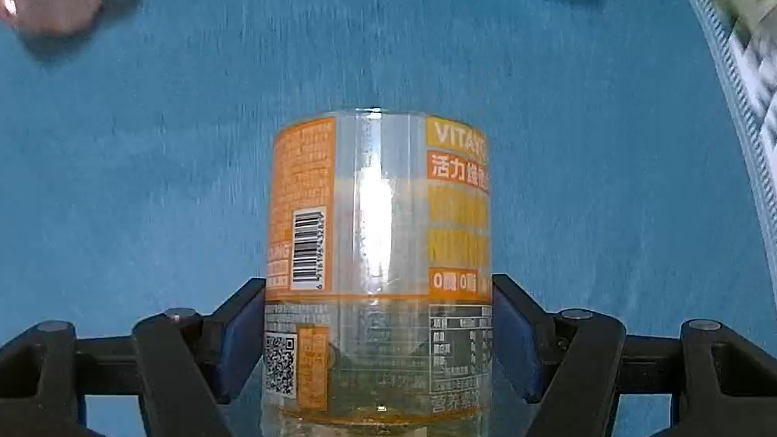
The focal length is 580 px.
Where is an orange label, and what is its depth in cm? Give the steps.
Pixel: (302, 178)
Endpoints: (297, 291), (304, 122)
Apparent span = sqrt((304 - 297)^2 + (291 - 122)^2) = 169 px
Physical span: about 4.0 cm
Distance from the camera = focal length * physical span / apparent span = 580 * 4.0 / 169 = 13.7 cm
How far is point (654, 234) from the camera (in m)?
0.21
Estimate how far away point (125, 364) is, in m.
0.09
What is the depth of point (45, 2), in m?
0.19
